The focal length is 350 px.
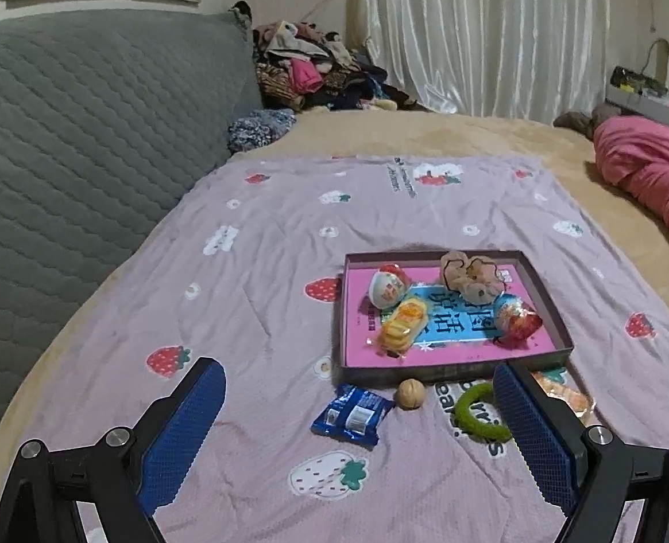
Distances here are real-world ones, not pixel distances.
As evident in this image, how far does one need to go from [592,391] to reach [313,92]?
181.7 centimetres

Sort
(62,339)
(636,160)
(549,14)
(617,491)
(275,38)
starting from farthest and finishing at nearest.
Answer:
1. (549,14)
2. (275,38)
3. (636,160)
4. (62,339)
5. (617,491)

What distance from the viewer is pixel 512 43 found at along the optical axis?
2073 millimetres

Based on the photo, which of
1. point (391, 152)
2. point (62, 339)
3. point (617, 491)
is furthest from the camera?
point (391, 152)

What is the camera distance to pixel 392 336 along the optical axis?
0.441 meters

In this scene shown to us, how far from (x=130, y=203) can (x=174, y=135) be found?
1.000 feet

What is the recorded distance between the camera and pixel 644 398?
305mm

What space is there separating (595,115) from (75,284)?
2047 mm

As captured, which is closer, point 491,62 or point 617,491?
point 617,491

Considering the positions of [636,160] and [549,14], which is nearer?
[636,160]

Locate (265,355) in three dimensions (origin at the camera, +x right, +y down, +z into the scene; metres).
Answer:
(-0.092, 0.109, 0.450)

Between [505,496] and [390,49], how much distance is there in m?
2.654

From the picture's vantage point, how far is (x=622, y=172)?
750mm

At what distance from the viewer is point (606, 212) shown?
709 millimetres

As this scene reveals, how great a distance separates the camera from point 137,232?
2.438 ft

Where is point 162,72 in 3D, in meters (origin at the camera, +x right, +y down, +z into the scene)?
(-0.519, -0.577, 0.837)

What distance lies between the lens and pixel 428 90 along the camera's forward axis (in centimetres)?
227.0

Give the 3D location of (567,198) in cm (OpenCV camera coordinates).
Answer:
(58.5, -18.4, 74.4)

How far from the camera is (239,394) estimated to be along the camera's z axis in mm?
398

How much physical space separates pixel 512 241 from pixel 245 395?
0.535m

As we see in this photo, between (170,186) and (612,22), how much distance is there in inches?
140.48

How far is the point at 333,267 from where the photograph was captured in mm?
596

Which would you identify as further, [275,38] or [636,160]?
[275,38]
